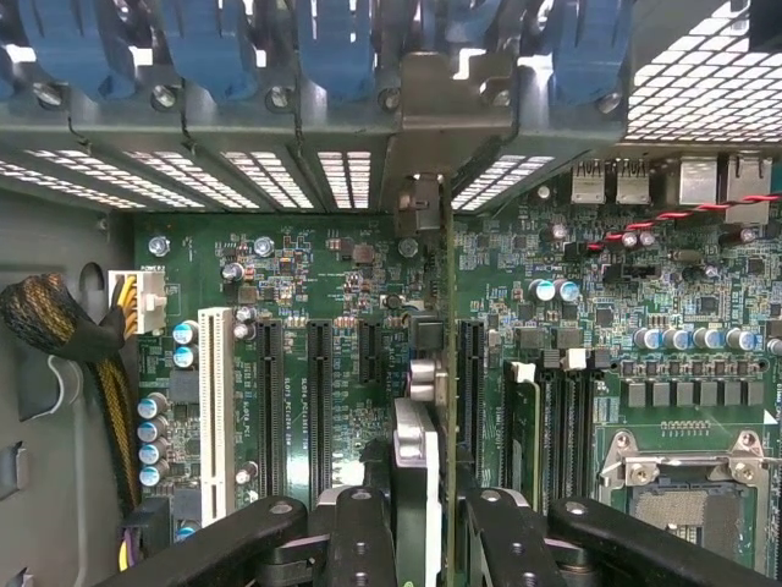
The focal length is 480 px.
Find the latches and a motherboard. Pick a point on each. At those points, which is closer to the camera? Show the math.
Latches: pixel (332, 55), depth ≈ 7.8 cm
Motherboard: pixel (330, 281), depth ≈ 20.1 cm
Depths: 7.8 < 20.1
Closer to the camera: latches
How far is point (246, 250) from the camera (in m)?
0.20
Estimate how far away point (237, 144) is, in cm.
9.9
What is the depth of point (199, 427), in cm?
20.1
